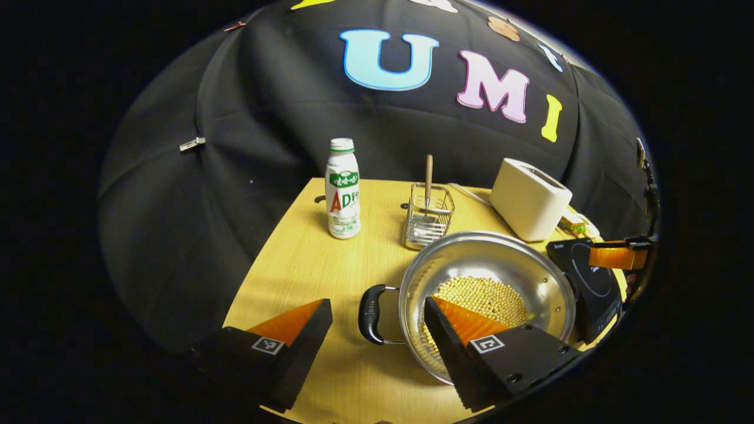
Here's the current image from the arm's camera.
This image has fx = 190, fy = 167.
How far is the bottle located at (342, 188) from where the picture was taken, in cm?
28.7 centimetres
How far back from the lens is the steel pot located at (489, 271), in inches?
10.8 inches
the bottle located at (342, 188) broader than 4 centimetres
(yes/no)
Yes
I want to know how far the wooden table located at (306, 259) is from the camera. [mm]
295 millimetres
